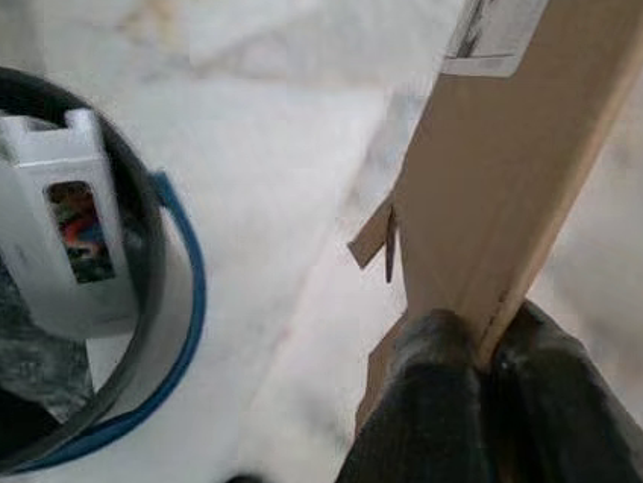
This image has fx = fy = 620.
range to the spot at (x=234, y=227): 69.3 centimetres
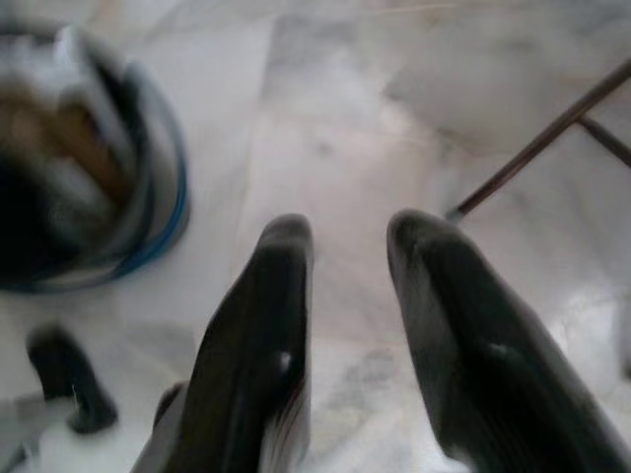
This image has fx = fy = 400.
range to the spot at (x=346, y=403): 63.8 centimetres
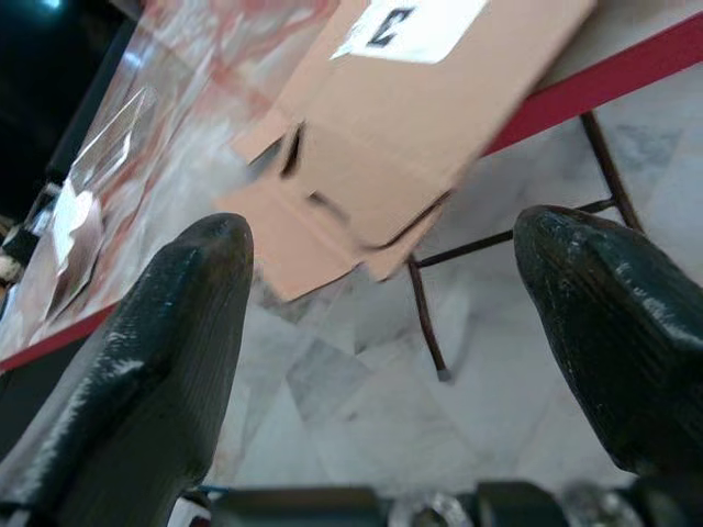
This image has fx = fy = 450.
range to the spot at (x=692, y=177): 79.9 centimetres
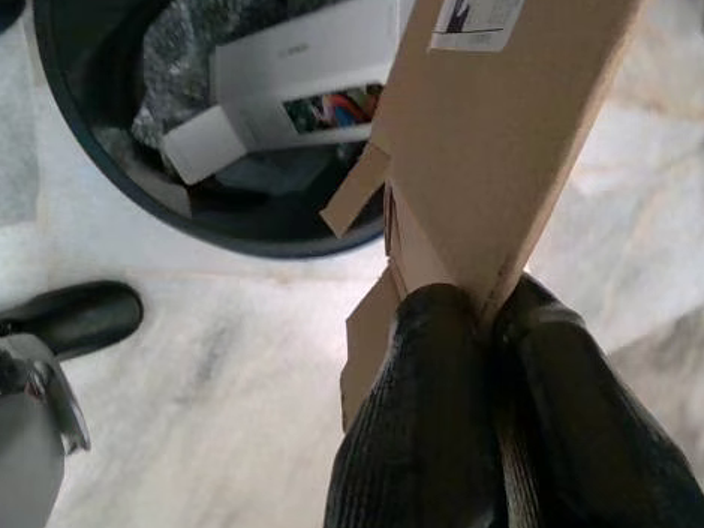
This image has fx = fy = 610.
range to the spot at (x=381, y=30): 40.9 centimetres
